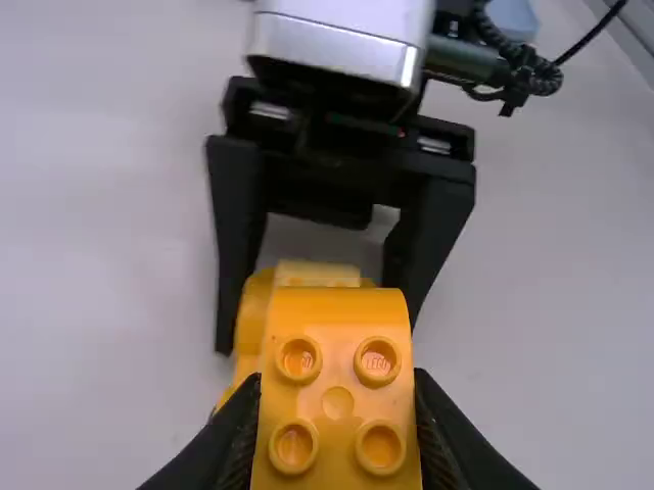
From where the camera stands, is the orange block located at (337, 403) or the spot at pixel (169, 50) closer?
orange block located at (337, 403)
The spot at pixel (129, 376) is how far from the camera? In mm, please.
160
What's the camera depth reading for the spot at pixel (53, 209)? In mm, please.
210
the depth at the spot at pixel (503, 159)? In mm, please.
281
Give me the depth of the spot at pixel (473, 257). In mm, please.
219
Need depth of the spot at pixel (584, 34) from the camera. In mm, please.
451
